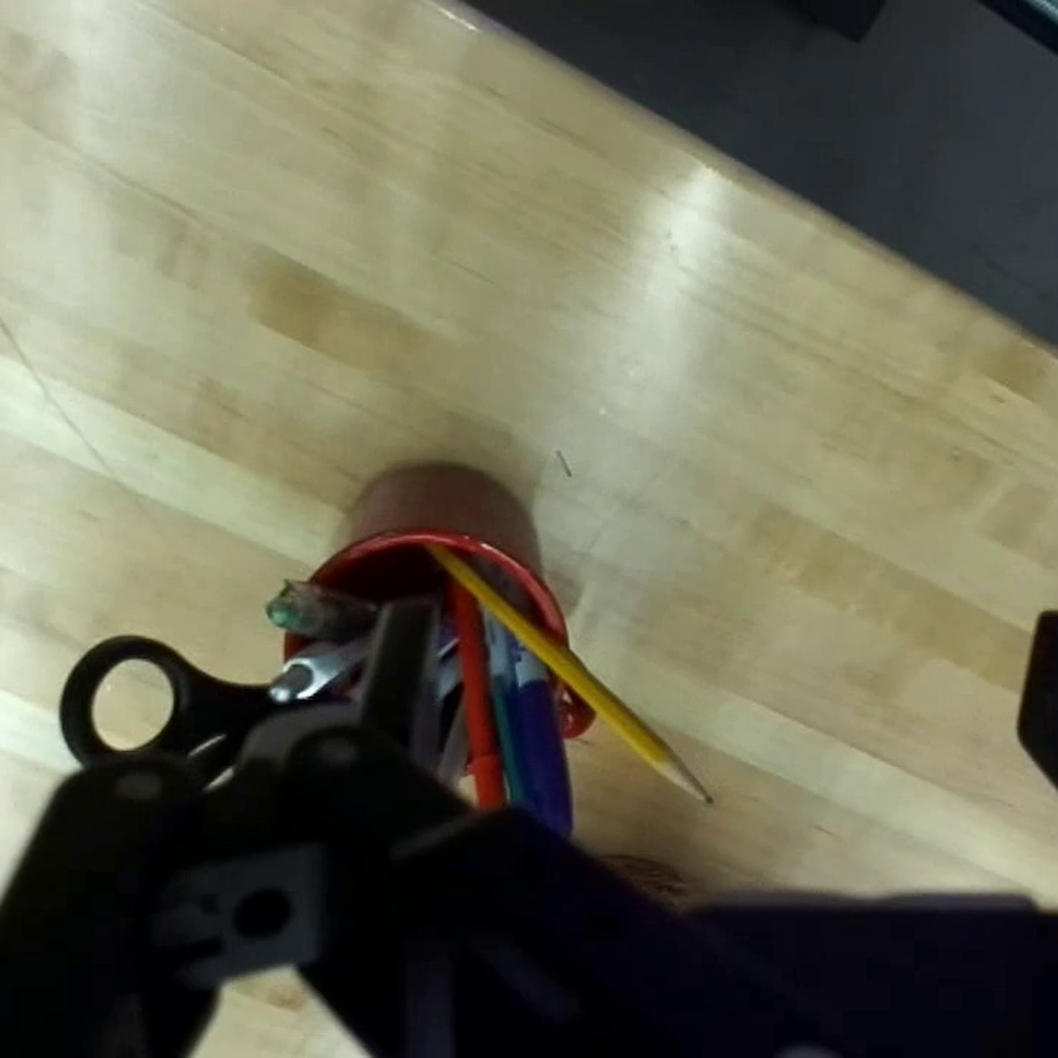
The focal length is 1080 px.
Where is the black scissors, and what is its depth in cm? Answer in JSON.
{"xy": [221, 707], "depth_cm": 30.3}
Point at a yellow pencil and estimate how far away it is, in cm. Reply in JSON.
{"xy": [534, 637], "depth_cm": 33.6}
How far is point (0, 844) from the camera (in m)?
0.46
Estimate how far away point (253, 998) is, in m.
0.49
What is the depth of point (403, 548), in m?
0.35
